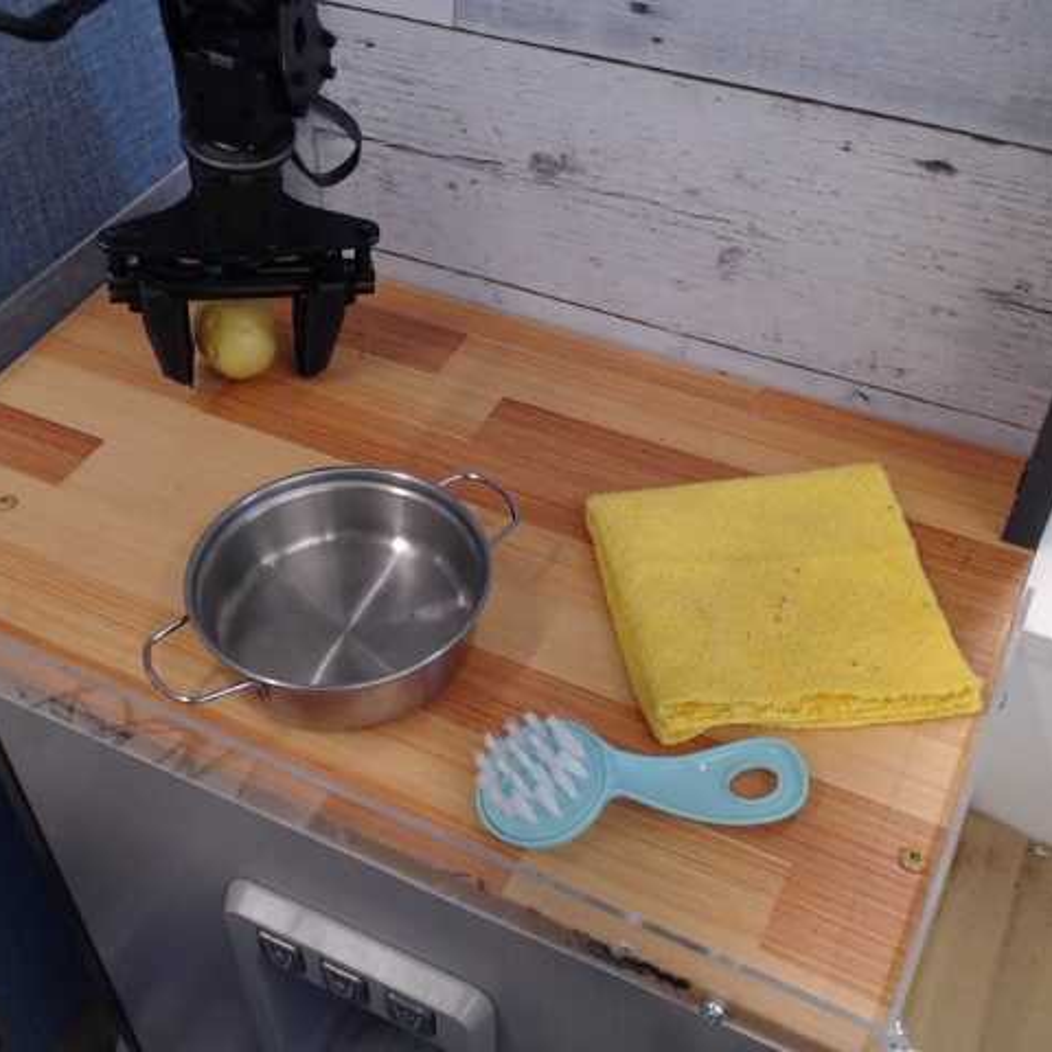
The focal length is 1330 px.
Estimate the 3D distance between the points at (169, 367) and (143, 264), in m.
0.046
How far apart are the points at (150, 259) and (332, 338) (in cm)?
7.6
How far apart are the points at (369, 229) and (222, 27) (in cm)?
9.5
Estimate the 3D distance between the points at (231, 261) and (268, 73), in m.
0.080
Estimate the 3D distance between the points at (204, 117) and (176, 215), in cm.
5.9
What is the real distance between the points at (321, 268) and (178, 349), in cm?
6.4
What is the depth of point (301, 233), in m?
0.499
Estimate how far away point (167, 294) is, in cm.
49.4
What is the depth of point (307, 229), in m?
0.501
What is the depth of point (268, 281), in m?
0.509
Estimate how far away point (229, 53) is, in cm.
42.9
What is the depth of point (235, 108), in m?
0.439
